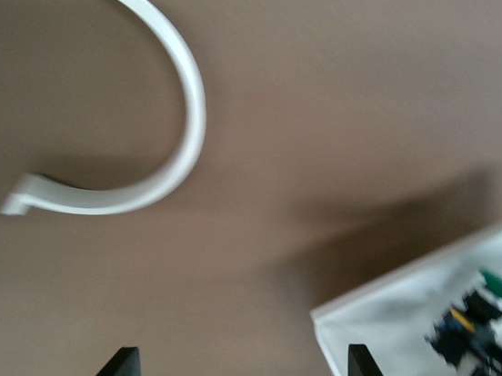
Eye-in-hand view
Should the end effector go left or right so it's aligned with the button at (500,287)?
Right.
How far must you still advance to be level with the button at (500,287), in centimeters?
Approximately 13.2 cm.
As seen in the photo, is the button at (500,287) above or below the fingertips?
Above.
